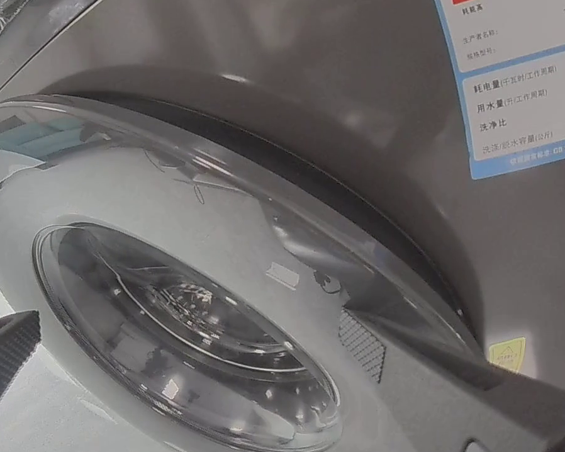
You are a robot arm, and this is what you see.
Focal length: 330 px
> What's the camera's distance to the point at (375,2)? In cm, please. Reply in plain English.
That's 8.4 cm.
> Of the two, the point at (260,126) and the point at (172,347), which is closest to the camera? Reply in plain English.
The nearer one is the point at (260,126).
> need distance the point at (176,25) to the point at (341,179)
In cm, please. Reply in plain English.
Around 8.5 cm.
